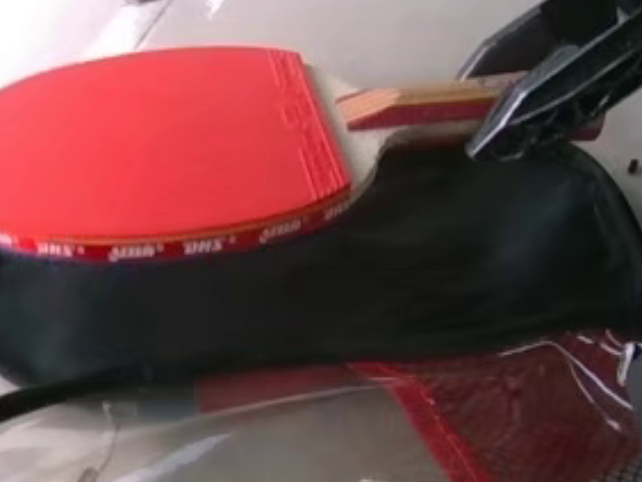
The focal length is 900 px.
Q1. Could you estimate how far the spot at pixel (x=390, y=139) is from the camera in centimetres? Roughly is fine.
A1. 36 cm

Q2. Can you measure the spot at pixel (x=224, y=389) to the spot at pixel (x=390, y=139) in centimetres? Roughly is fine.
A2. 12 cm

Q3. Given the spot at pixel (x=251, y=82) and the spot at pixel (x=224, y=389), return the one farther from the camera.
A3. The spot at pixel (x=251, y=82)

